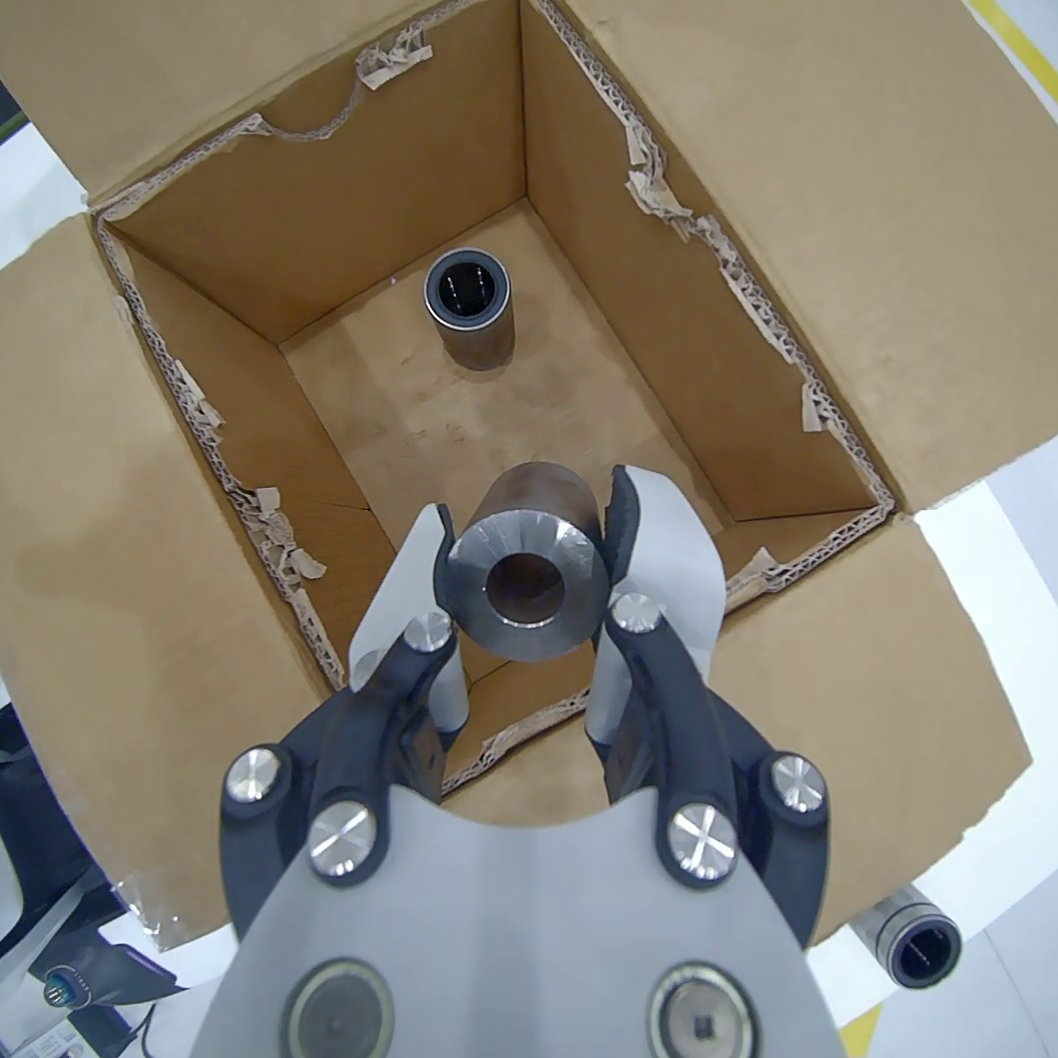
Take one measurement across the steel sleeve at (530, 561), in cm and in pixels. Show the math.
Real span: about 3.2 cm
Edges: (448, 561), (603, 561)
Apparent span = 603 - 448 = 155 px
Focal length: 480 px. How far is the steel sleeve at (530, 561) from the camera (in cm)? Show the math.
Depth = focal length * real span / apparent span = 480 * 3.2 / 155 = 9.9 cm
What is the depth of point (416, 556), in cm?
10.3
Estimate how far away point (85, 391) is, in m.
0.189
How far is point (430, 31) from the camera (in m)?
0.208
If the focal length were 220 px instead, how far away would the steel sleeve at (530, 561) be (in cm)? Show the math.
Depth = focal length * real span / apparent span = 220 * 3.2 / 155 = 4.5 cm
